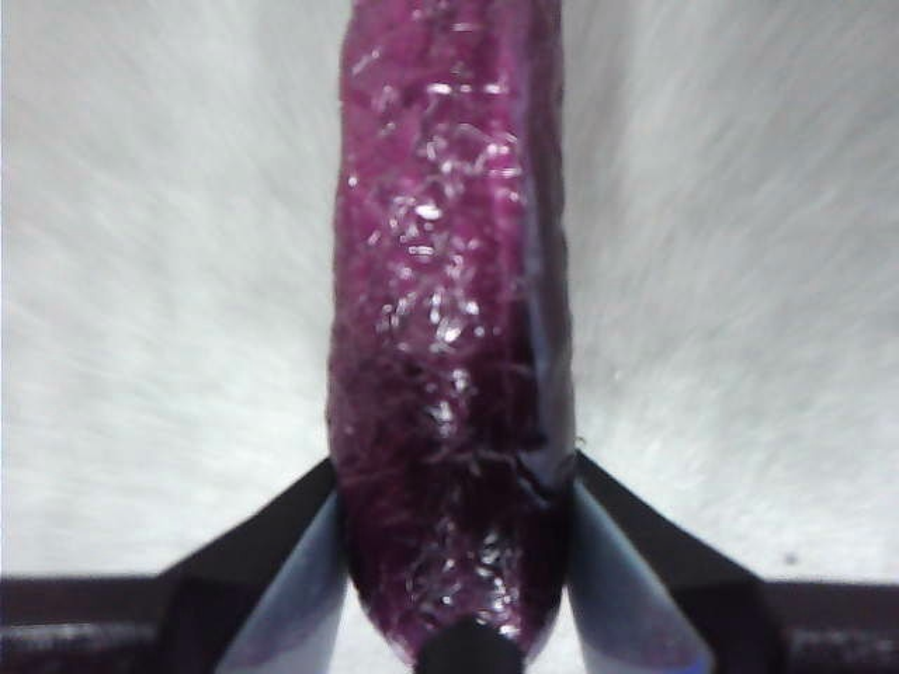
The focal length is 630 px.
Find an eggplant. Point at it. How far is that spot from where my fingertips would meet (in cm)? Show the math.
Where the fingertips would meet: pixel (460, 457), depth ≈ 13.4 cm
Eggplant: pixel (451, 400), depth ≈ 9.4 cm
Forward = object depth - fingertip depth = 9.4 - 13.4 = -4.0 cm
Right of the fingertips ≈ -0.1 cm
Down from the fingertips ≈ -1.6 cm
Straight-line distance = √(forward² + right² + down²) = √((-4.0)² + (-0.1)² + (-1.6)²) = 4.3 cm
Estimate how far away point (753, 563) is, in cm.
17.0
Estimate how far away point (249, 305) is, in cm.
16.6
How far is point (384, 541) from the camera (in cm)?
9.9
